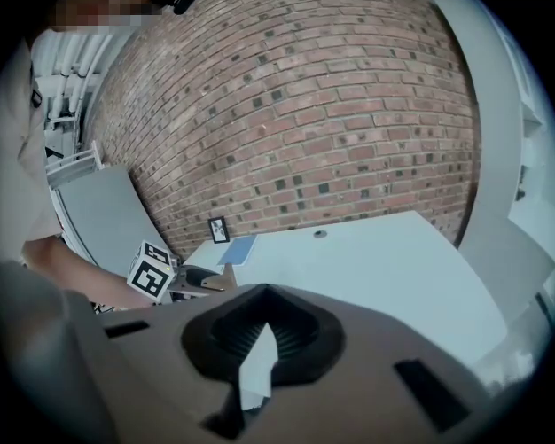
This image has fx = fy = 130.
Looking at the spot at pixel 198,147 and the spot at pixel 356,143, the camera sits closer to the spot at pixel 356,143.
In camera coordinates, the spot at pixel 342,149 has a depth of 45.8 cm.
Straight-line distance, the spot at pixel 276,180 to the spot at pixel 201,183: 39.5 cm.
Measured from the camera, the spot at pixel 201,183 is 62.9 cm away.
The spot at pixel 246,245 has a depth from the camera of 64.1 cm.
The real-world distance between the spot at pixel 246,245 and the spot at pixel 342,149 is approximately 59.4 cm.
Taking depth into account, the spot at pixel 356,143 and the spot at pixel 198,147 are 69.4 cm apart.
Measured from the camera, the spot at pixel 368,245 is 42.1 cm away.
